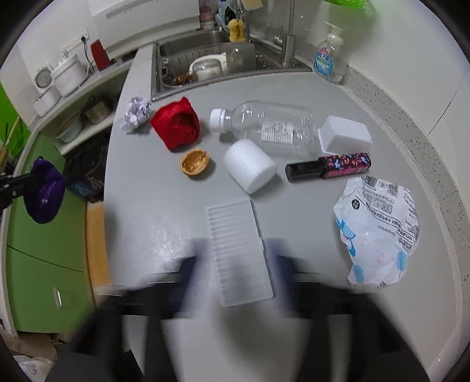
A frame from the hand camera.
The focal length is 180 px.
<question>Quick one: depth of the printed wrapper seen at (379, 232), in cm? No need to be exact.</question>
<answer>13 centimeters.</answer>
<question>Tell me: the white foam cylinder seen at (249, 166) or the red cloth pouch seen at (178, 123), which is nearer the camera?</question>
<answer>The white foam cylinder.</answer>
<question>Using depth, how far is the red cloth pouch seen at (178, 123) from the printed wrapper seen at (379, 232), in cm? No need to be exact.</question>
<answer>26 centimeters.</answer>
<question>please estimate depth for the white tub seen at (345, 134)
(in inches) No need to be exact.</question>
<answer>8 inches.</answer>
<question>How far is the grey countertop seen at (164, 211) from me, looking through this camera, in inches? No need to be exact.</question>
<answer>8 inches.</answer>
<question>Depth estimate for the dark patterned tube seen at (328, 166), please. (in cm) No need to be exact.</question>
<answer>19 centimeters.</answer>
